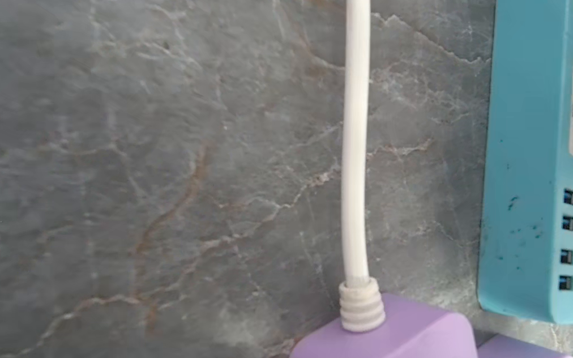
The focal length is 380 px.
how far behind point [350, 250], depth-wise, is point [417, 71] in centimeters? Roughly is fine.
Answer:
Estimated 3cm.
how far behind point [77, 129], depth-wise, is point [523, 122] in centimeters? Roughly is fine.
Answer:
Estimated 5cm.
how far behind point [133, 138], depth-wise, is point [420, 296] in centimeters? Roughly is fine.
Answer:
Estimated 4cm.
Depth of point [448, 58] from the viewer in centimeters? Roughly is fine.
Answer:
Looks like 15cm.
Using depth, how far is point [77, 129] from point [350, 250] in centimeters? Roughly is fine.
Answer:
I'd say 7cm.
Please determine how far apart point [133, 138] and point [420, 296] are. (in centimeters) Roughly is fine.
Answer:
11cm
